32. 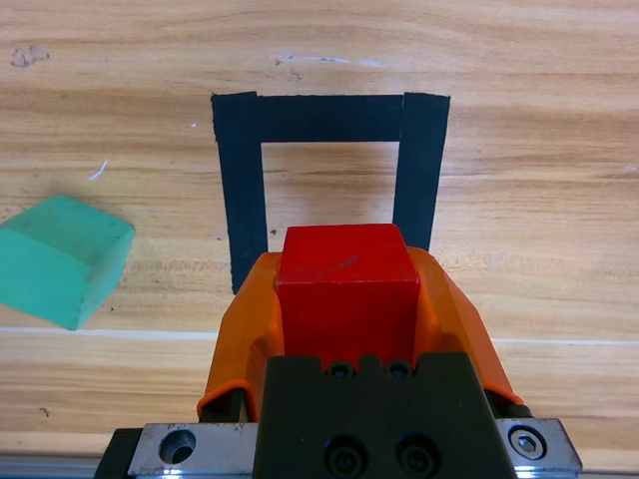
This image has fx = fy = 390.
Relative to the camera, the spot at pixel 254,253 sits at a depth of 20.4 cm.
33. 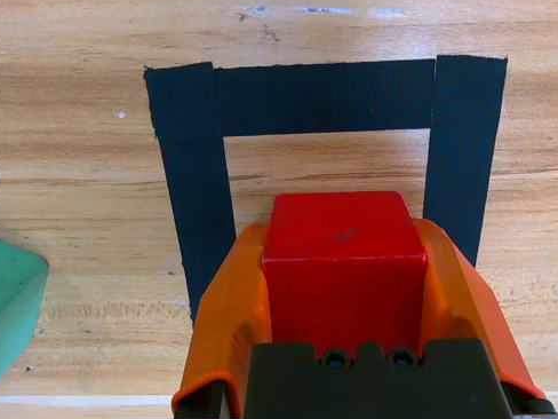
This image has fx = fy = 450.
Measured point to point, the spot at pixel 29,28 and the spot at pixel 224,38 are 5.5 cm apart.
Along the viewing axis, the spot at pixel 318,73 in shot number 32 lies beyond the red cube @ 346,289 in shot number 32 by 5.2 cm.
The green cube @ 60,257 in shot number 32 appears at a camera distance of 16.3 cm.
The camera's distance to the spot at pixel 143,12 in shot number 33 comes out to 12.5 cm.
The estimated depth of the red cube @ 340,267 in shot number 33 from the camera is 11.1 cm.
